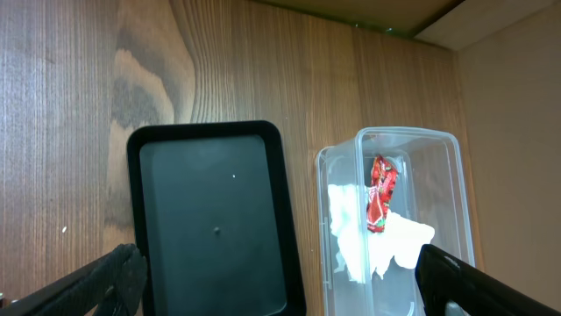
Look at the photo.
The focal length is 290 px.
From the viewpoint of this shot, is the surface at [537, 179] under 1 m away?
yes

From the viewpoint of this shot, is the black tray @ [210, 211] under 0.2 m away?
no

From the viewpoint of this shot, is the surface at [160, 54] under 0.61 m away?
yes

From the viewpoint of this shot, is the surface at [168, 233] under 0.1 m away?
no

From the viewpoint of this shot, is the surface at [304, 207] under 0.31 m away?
no

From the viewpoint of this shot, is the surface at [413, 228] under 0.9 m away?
yes

